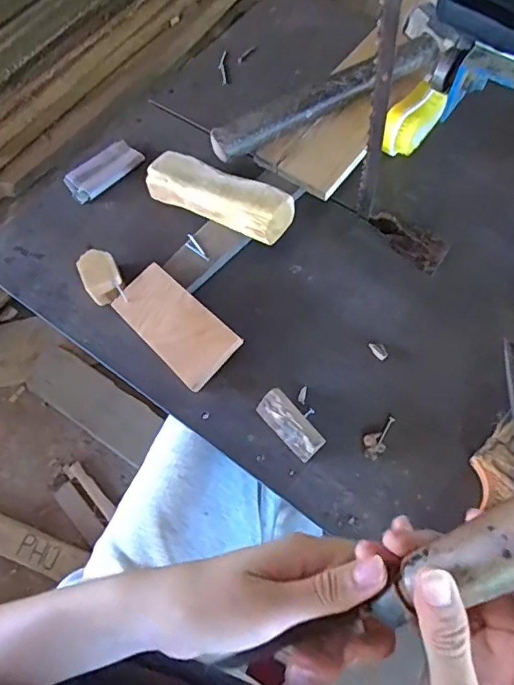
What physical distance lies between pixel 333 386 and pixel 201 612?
12.35 inches

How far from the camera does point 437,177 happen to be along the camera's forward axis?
0.647 meters

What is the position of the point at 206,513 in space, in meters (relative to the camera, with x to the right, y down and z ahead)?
(-0.050, 0.168, 0.505)

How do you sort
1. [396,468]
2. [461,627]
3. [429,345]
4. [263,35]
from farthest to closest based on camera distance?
[263,35]
[429,345]
[396,468]
[461,627]

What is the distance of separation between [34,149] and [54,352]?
1.742ft

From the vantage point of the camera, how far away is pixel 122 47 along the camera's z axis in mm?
1443

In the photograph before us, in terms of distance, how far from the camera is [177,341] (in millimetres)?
528

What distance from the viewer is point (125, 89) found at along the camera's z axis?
1.379 metres

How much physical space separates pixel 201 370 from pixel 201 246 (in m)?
0.152

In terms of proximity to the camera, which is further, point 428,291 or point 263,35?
point 263,35

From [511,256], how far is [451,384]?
18.1 cm

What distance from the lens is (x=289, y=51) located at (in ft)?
2.439

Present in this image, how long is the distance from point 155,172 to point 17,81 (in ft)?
3.217

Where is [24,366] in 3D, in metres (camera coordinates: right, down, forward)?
(-0.619, 0.063, 1.371)

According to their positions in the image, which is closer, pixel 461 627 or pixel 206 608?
pixel 461 627

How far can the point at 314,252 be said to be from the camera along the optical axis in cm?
59.2

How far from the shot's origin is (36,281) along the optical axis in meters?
0.590

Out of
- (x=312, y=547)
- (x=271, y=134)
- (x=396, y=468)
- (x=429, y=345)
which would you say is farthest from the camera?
(x=271, y=134)

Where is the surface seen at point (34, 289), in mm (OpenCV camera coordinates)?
(-253, -61, 587)

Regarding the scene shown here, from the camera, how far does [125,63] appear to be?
4.769ft

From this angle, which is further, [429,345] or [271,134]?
[271,134]

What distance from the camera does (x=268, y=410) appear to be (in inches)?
19.51

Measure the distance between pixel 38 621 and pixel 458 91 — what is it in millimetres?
459
